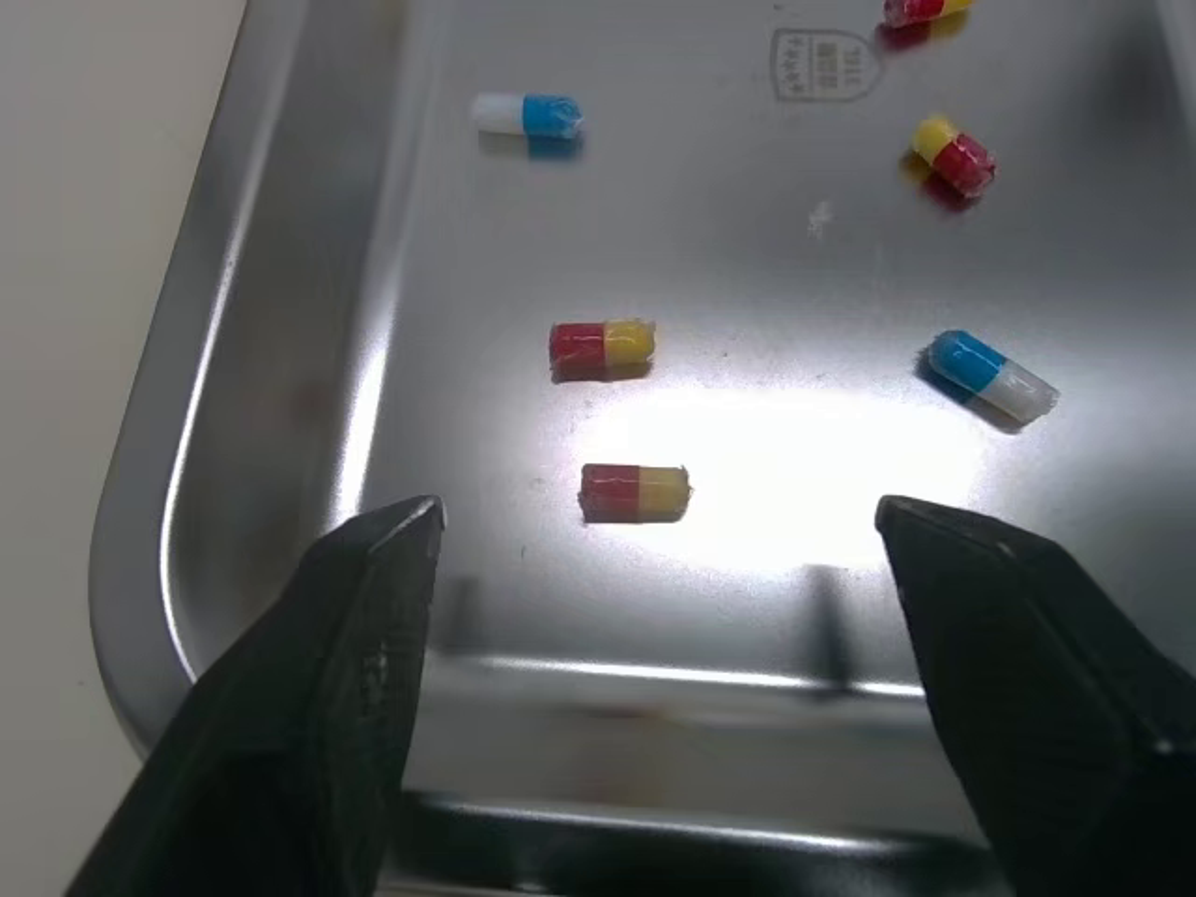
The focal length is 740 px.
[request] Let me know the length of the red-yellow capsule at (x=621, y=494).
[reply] 18 mm
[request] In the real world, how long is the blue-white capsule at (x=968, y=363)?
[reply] 22 mm
